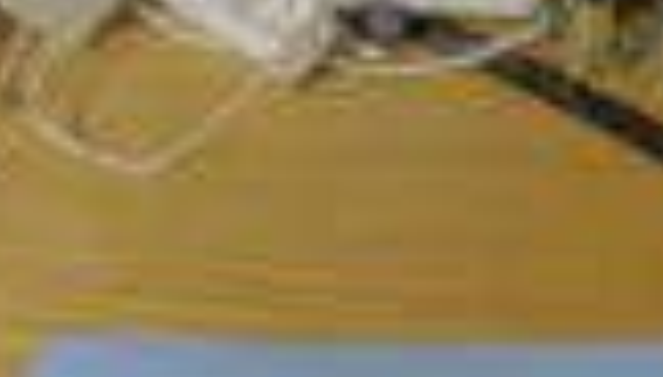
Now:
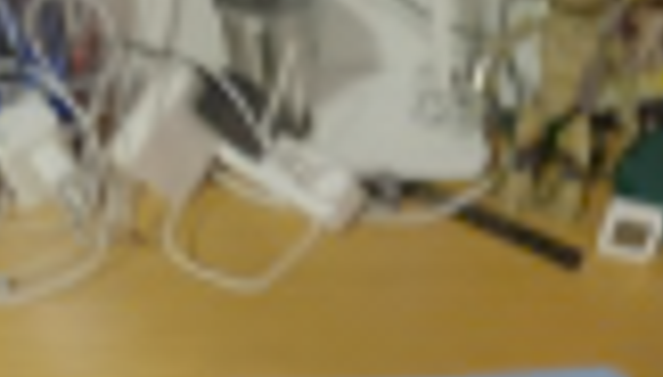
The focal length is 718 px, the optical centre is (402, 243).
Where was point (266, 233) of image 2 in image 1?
[193, 88]
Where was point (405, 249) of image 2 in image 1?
[399, 117]
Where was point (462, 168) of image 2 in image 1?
[505, 0]
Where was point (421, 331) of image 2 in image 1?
[405, 255]
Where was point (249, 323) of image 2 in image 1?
[126, 227]
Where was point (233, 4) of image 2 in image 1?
out of view
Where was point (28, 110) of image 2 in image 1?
out of view
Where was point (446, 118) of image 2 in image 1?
out of view
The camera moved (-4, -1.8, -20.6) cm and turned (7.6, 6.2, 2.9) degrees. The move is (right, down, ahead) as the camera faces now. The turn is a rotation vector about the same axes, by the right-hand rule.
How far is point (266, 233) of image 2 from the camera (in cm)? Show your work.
Match in image 1: (193, 88)
Lens distortion: too large to triangulate
Depth: about 53.0 cm
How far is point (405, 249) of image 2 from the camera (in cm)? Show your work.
Match in image 1: (399, 117)
Lens distortion: small
With the camera's turn undone = (399, 117) rotated by (-7.6, -6.2, -2.9) degrees = (318, 215)
Shift in x = 318 - 405 = -87 px
Pixels from centre = 318 - 402 = -84 px
Depth = (focal length * move right - pixels from centre * move ahead) / shift = (718 * (-4) - (-84) * (-20.6)) / (-87) = (-2872 - 1730.4) / (-87) = -4602.4 / (-87) = 52.9 cm
